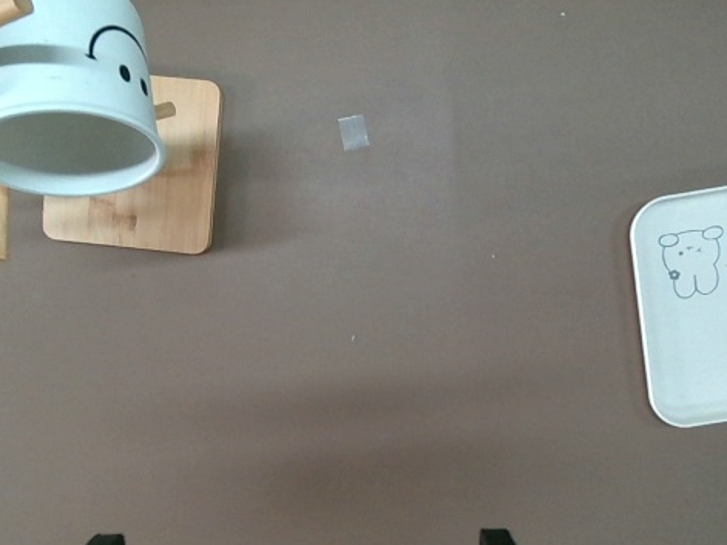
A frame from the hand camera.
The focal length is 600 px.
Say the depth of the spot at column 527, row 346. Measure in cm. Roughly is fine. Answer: 57 centimetres
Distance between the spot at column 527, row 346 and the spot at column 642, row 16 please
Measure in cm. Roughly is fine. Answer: 32 centimetres
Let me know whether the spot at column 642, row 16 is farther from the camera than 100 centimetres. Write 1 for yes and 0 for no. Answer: 0
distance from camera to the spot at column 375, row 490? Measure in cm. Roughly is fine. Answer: 57 centimetres
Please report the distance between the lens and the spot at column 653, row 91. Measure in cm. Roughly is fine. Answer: 56 centimetres
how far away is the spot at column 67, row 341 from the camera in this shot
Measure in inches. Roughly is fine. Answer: 22 inches
